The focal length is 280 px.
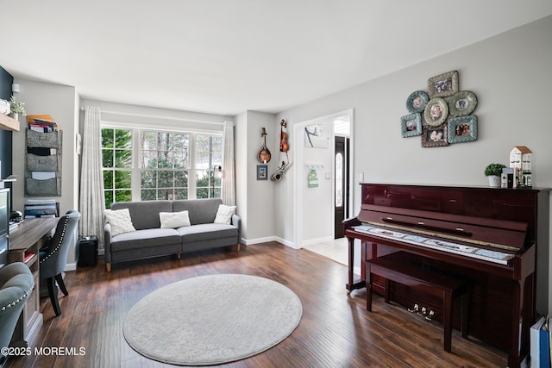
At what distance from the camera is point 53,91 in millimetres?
3779

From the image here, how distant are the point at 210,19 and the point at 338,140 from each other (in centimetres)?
407

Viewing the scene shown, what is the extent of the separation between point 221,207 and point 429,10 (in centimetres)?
427

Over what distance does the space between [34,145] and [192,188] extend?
2.50 metres

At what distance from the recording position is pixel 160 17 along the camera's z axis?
2.21 m

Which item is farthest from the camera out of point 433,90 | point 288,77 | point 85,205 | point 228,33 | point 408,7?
point 85,205

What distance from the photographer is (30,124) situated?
3611 mm

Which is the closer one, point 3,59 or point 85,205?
point 3,59

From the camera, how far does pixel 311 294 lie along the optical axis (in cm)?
319

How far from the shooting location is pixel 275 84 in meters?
3.84

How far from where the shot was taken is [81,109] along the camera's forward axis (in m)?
4.39

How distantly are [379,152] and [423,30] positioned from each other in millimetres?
1456

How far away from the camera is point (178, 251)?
4402 millimetres

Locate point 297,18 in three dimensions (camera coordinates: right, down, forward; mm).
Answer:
(169, -1327, 2225)

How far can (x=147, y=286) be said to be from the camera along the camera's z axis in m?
3.41

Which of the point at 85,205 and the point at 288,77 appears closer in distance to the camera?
the point at 288,77

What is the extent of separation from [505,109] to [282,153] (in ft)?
11.6

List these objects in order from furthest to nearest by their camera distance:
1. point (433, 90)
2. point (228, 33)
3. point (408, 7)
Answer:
point (433, 90), point (228, 33), point (408, 7)

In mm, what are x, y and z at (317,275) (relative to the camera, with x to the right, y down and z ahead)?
(571, 1248, 3787)

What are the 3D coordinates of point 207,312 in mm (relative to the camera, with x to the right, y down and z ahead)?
(-678, 1270, 2742)

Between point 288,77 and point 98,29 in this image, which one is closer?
point 98,29

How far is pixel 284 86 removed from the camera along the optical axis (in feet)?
12.9

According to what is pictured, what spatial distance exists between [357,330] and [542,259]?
1.57m
